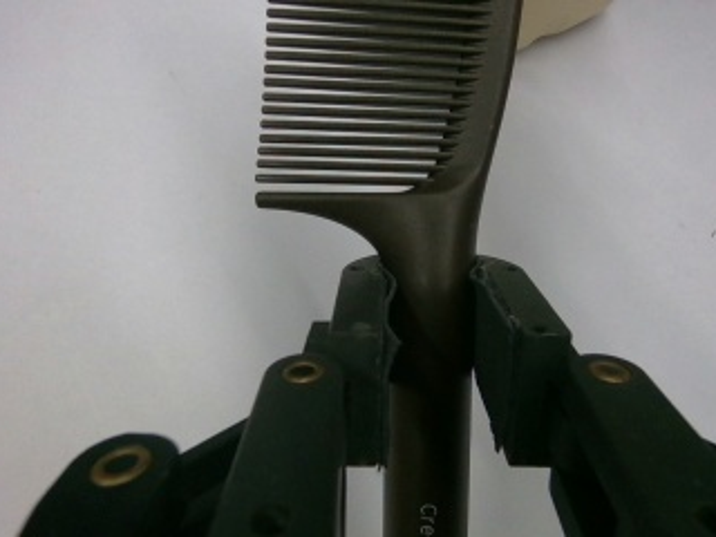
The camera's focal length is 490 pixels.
Query: From this vantage point, how far off is the dark comb near [408, 135]?
Result: 3.8 inches
Query: Point [515, 347]: less than 4.9 inches from camera?
Result: Yes
Query: Determine the distance from point [374, 377] to the dark comb near [408, 135].
Result: 2.0 inches
